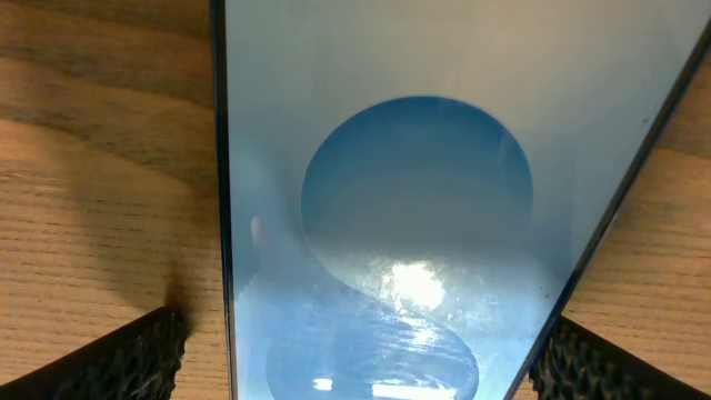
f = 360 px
Input: vertical gripper-frame offset to the phone at (440, 127)?
Output: 5 centimetres up
Input: What's the z-distance of the phone at (440, 127) from the camera?
Output: approximately 7 centimetres
Input: Is the phone at (440, 127) leftwards compared to the claw? Write 1 for yes and 0 for no.
Output: 0
